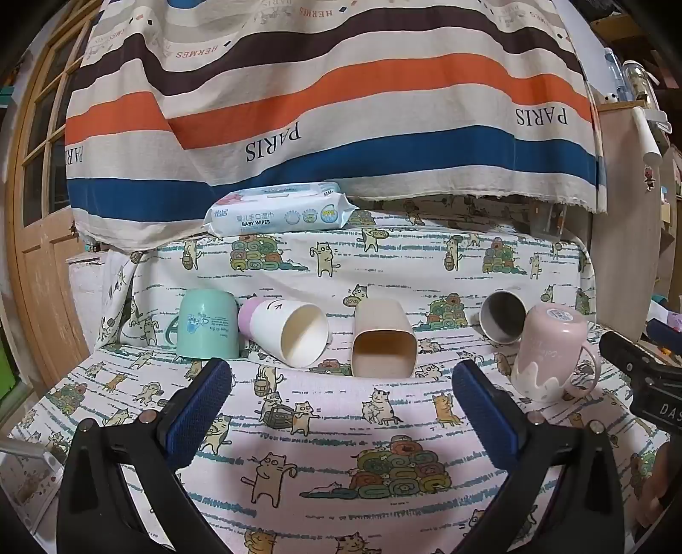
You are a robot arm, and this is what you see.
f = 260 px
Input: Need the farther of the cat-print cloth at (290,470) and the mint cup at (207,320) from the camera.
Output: the mint cup
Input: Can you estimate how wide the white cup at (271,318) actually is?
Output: 7 centimeters
